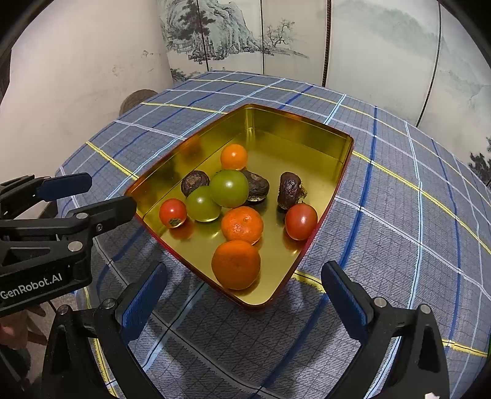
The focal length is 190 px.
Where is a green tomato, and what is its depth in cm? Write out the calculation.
Position in the image: (229, 186)
Edge pixels: (210, 188), (248, 188)
Size in the image = 248 - 210 = 38 px
Actual size ~ 3.5 cm
Distance = focal length * actual size / size in the image = 190 * 3.5 / 38 = 17.5 cm
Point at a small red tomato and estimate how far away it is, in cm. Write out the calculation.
Position in the image: (300, 219)
Edge pixels: (290, 236), (309, 205)
Size in the image = sqrt((309 - 290)**2 + (236 - 205)**2) = 36 px
Actual size ~ 3.4 cm
Distance = focal length * actual size / size in the image = 190 * 3.4 / 36 = 17.9 cm
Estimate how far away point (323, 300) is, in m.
0.144
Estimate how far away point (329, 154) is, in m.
0.250
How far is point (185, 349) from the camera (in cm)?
12.3
